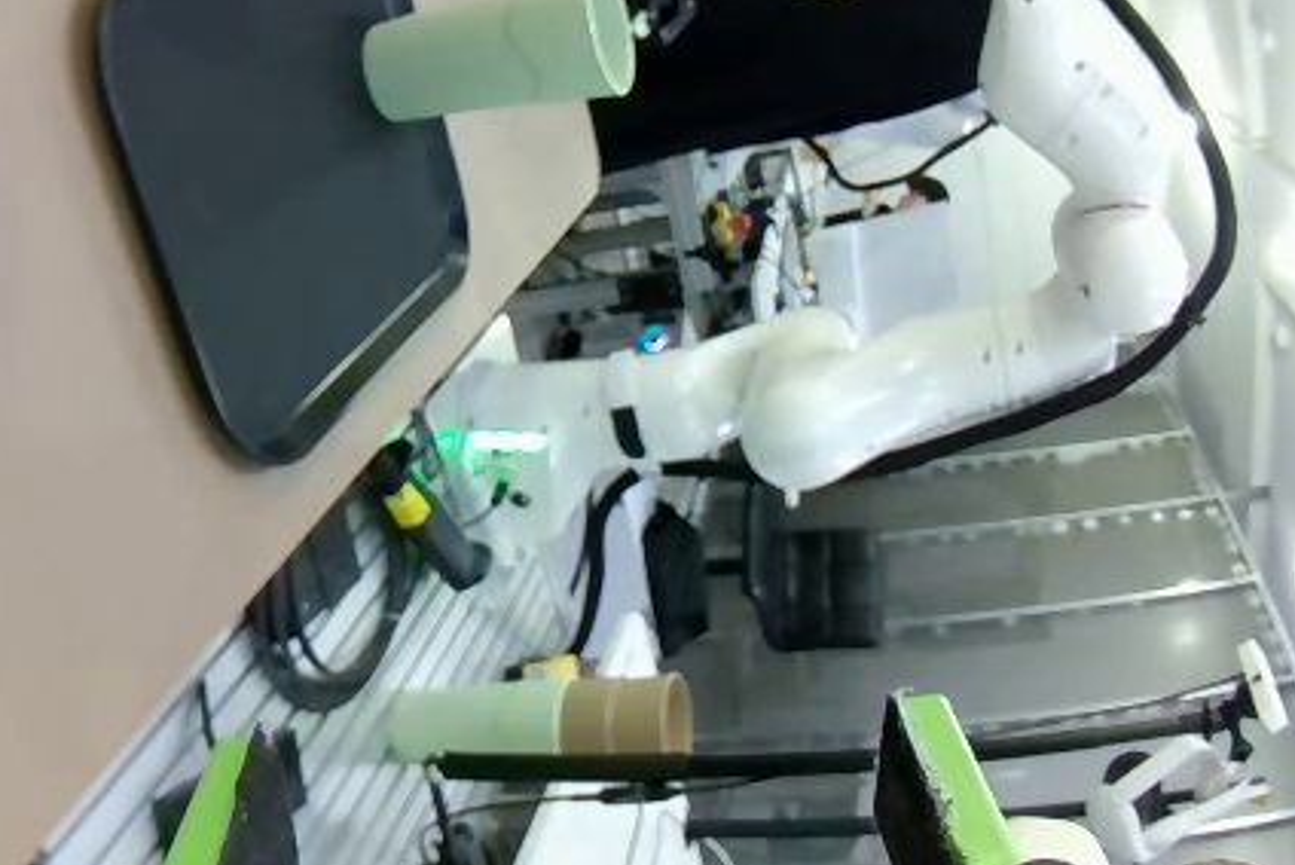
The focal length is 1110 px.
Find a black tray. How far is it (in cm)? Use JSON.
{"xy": [300, 218], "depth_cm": 61.4}
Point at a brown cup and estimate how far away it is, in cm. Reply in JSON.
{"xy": [615, 716], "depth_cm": 83.7}
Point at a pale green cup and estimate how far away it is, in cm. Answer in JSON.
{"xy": [545, 38], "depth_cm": 64.4}
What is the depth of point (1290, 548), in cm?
327.4
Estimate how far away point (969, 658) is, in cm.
364.4
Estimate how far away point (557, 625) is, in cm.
129.9
